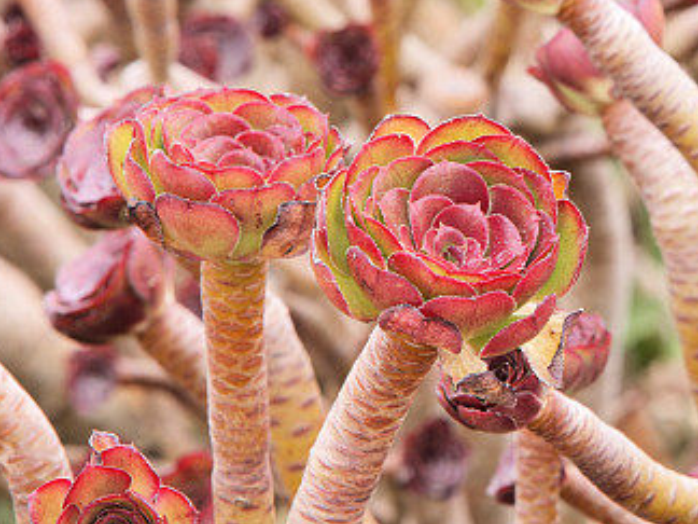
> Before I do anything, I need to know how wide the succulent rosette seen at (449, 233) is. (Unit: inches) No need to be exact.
3 inches.
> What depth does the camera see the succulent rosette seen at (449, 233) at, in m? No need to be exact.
0.72 meters.
